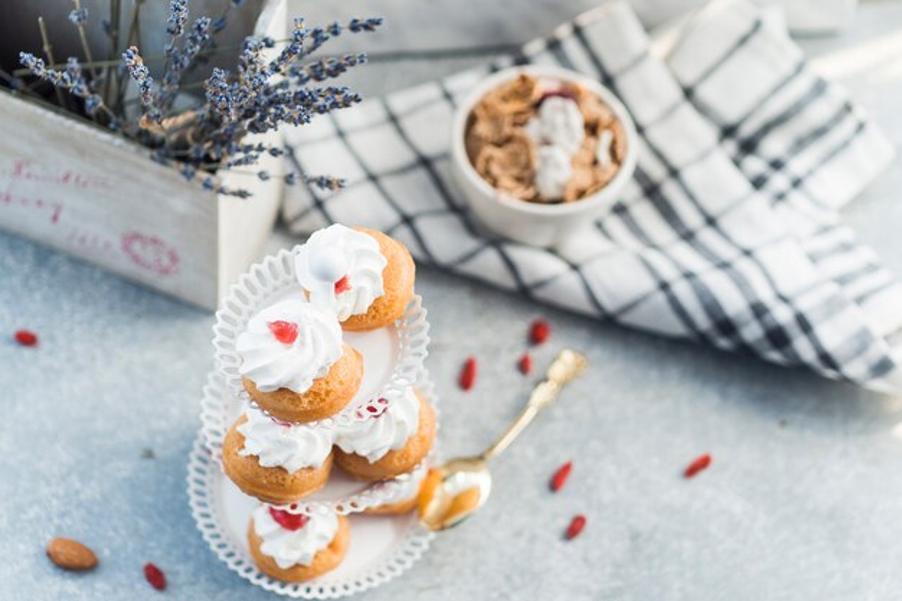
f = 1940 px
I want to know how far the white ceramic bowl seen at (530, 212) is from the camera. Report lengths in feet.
around 4.3 ft
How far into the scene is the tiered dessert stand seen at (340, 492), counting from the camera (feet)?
around 3.9 ft
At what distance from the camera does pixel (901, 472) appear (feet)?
around 4.3 ft
